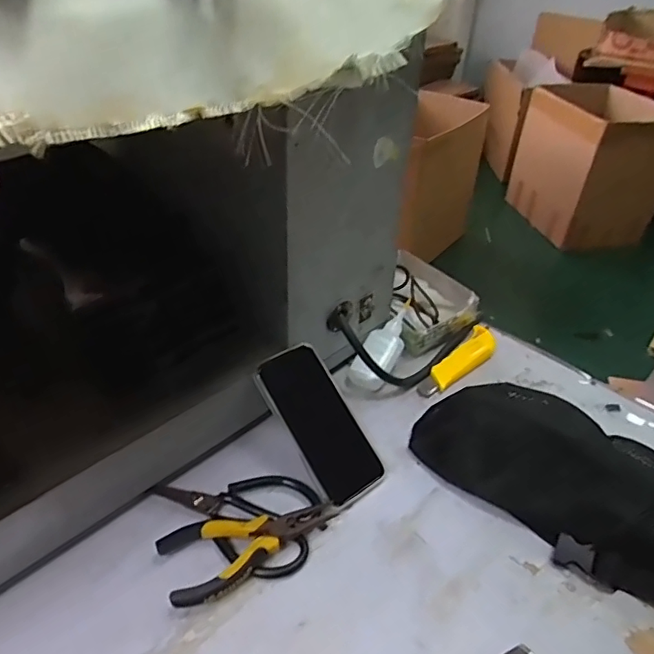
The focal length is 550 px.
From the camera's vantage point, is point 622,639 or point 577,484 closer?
point 622,639

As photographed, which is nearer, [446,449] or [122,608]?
[122,608]

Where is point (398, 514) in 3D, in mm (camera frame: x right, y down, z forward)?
(71, 184, 539)

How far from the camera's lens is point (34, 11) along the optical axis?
25.5cm

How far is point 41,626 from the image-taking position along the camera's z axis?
0.45 m

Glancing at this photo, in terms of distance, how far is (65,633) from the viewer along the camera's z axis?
442mm

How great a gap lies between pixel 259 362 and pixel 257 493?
0.437 feet

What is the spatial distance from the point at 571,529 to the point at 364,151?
415mm

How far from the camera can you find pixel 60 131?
0.838 ft

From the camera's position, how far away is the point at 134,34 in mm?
279

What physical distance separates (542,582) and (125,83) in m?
0.51

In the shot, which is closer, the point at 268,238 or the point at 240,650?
the point at 240,650

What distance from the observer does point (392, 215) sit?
2.107ft

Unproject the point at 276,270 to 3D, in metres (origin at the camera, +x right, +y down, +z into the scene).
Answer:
(-0.050, -0.056, 0.539)

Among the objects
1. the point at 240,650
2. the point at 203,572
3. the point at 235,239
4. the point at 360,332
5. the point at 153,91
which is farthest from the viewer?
the point at 360,332

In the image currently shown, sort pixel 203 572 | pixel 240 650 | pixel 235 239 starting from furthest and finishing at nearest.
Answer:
pixel 235 239
pixel 203 572
pixel 240 650

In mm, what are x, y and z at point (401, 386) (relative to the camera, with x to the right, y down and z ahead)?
(93, 74, 684)

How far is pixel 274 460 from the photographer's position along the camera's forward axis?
0.60m

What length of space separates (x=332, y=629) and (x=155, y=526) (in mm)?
187

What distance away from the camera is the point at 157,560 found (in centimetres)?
48.8

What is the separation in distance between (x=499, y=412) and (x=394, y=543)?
7.01 inches

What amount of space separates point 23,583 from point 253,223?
379 millimetres

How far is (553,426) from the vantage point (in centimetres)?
55.7
